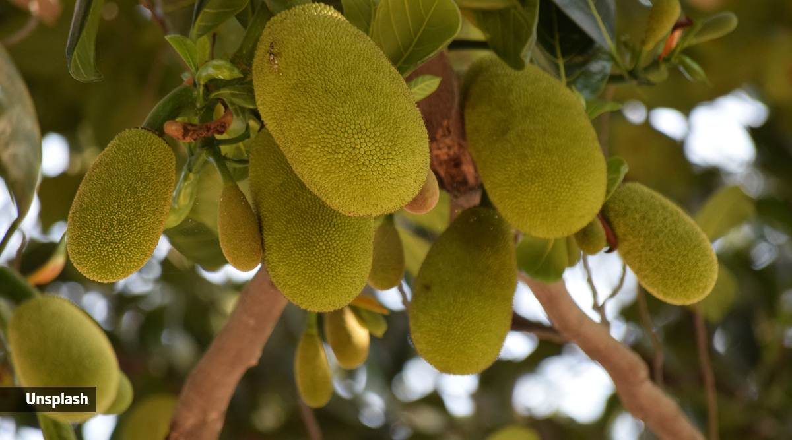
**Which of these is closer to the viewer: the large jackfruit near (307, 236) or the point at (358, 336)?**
Comparing the large jackfruit near (307, 236) with the point at (358, 336), the nearer to the camera is the large jackfruit near (307, 236).

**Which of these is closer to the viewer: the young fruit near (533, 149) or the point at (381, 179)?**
Comparing the young fruit near (533, 149) with the point at (381, 179), the nearer to the camera is the point at (381, 179).

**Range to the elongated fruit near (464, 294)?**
The elongated fruit near (464, 294) is at a depth of 2.18 m.

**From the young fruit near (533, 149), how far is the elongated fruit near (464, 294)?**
Between the young fruit near (533, 149) and the elongated fruit near (464, 294), the distance is 0.27 m.

